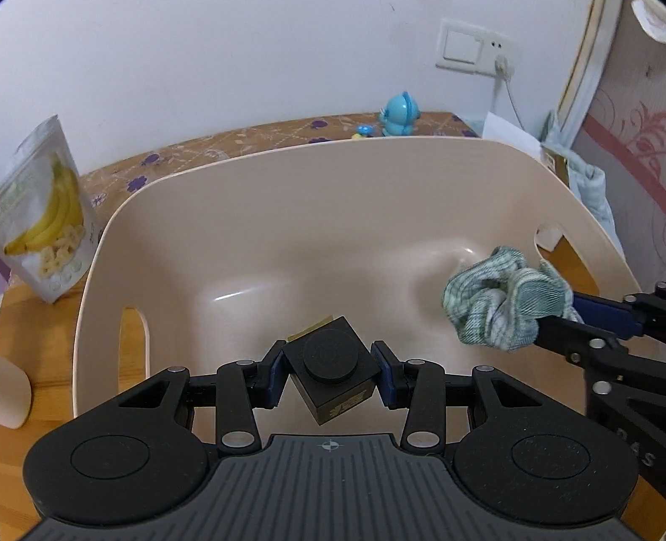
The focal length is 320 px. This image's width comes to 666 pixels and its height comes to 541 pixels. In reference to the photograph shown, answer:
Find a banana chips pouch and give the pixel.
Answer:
(41, 225)

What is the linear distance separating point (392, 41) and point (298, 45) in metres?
0.14

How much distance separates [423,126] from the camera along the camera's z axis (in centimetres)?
44.5

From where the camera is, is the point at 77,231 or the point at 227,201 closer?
the point at 227,201

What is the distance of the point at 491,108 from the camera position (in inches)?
20.12

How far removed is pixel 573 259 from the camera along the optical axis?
11.72 inches

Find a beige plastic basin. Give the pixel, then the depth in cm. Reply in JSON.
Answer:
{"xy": [340, 200], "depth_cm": 21.9}

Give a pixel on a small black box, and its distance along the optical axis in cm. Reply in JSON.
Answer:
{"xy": [330, 368], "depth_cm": 11.5}

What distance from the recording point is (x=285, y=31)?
323 mm

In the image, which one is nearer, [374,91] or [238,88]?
[238,88]

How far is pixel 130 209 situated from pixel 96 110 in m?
0.33

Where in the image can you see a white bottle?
[8,398]

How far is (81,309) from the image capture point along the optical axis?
0.348ft

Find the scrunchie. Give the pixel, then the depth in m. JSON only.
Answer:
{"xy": [500, 305], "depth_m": 0.137}

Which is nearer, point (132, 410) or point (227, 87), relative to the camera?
point (132, 410)

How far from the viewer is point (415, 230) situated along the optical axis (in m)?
0.27

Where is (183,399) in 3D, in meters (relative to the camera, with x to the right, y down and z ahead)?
(-0.043, 0.037, 0.077)

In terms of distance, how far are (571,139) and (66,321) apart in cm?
98.2

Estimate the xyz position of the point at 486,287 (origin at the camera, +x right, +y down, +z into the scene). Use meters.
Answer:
(0.080, 0.009, 0.150)

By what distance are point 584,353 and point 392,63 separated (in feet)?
1.52

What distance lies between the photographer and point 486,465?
0.157ft

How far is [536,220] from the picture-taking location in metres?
0.21
